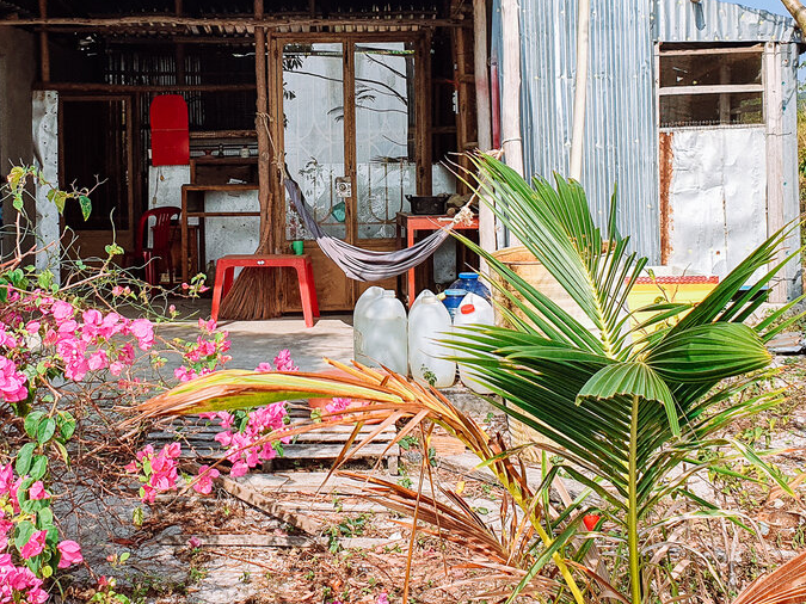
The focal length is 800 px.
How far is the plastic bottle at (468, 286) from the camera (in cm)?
441.0
